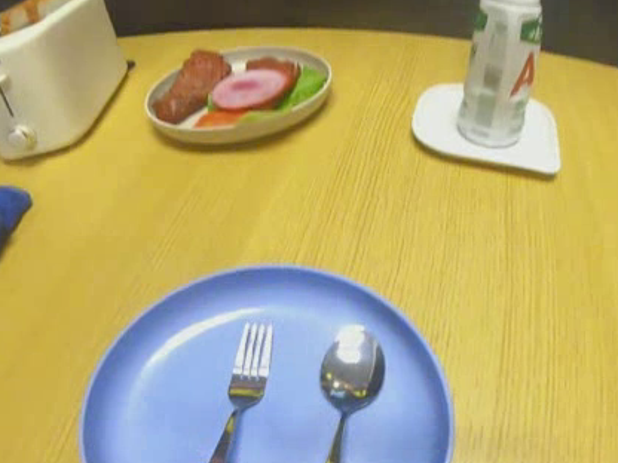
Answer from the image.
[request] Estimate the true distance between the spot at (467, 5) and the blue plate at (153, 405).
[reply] 0.645 m.
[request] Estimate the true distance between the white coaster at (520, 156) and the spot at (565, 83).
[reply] 0.219 m.
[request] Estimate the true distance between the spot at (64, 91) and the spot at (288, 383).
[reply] 0.439 m.
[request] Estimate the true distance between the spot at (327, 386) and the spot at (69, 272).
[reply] 0.242 m.
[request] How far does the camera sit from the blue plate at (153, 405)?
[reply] 0.254 m.
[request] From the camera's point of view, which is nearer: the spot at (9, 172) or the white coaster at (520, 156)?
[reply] The white coaster at (520, 156).
